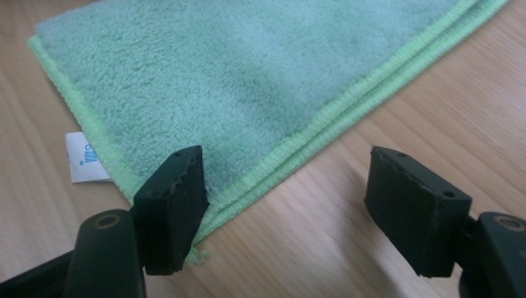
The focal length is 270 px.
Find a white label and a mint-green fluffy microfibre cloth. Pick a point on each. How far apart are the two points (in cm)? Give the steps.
White label: pixel (86, 169), depth ≈ 11.2 cm
Mint-green fluffy microfibre cloth: pixel (246, 77), depth ≈ 11.1 cm
Difference across the image ≈ 7.7 cm
Depth difference = 11.2 - 11.1 = 0.1 cm
Total distance = sqrt(difference across the image^2 + depth difference^2) = sqrt(7.7^2 + 0.1^2) = 7.7 cm
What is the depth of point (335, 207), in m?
0.11
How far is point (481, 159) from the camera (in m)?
0.12
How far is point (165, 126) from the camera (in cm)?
10.2
